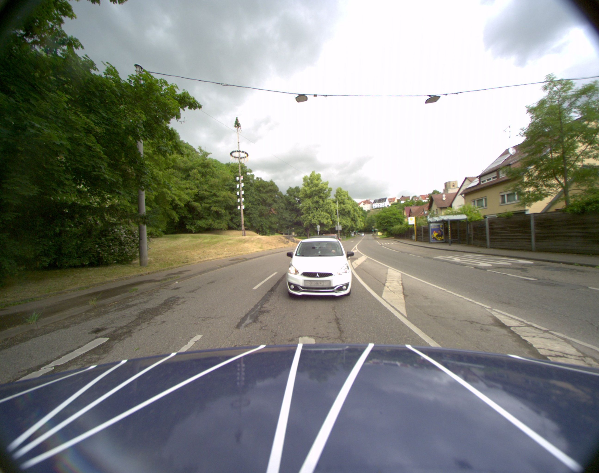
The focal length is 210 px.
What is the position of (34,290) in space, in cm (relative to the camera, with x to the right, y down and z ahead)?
(-840, 164, 664)

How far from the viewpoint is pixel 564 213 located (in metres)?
9.86

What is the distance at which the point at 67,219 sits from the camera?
22.0 feet

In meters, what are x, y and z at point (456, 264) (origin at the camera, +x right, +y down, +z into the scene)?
(7.82, 1.30, 10.56)

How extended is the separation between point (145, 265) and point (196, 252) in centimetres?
578

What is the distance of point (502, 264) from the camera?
9.71 metres

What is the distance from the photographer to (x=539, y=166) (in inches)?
444

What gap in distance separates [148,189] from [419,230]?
30271 mm

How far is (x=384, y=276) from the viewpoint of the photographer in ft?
27.2

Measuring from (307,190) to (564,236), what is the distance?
38.0 m

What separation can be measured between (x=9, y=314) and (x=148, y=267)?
566 centimetres

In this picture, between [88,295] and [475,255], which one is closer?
[88,295]

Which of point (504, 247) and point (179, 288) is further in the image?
point (504, 247)

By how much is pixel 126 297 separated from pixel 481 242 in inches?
825

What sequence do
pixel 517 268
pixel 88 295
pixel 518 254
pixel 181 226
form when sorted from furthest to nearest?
1. pixel 181 226
2. pixel 518 254
3. pixel 517 268
4. pixel 88 295

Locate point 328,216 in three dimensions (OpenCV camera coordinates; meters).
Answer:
(5.72, -4.52, 43.36)

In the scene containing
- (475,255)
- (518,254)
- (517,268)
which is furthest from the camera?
(475,255)

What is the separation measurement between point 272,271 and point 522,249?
14.1 m

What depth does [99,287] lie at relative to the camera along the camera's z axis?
7102mm

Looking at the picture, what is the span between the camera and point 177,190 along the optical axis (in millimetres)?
24847

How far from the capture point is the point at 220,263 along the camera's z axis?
13.1 m

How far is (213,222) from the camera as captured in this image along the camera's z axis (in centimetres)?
3850
